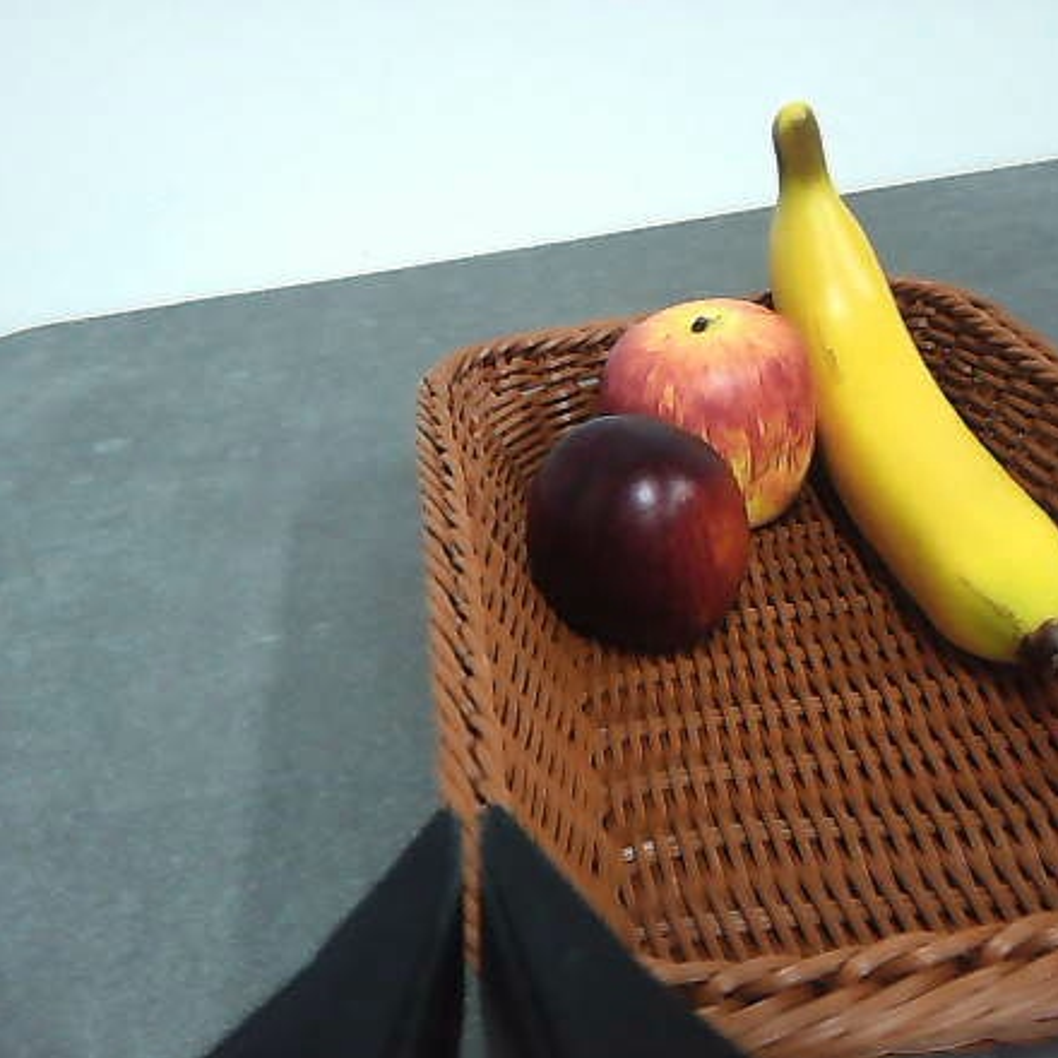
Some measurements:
The wicker basket at pixel [864, 835] doesn't move. Which way, right or left, does the dark red-purple fruit at pixel [638, 522] need to travel in the image to reach it? -> right
In the wrist camera image, does the red-yellow apple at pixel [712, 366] need to be moved right or left to be at the banana? -> right
Does the dark red-purple fruit at pixel [638, 522] stay within the width that fits between gripper fingers opened to 110 millimeters? (Y/N) -> Y
The wicker basket at pixel [864, 835] stays where it is. Does the red-yellow apple need to move up or down in the image to get there? -> down
As the frame is displayed, does the wicker basket at pixel [864, 835] sit down or up from the banana? -> down
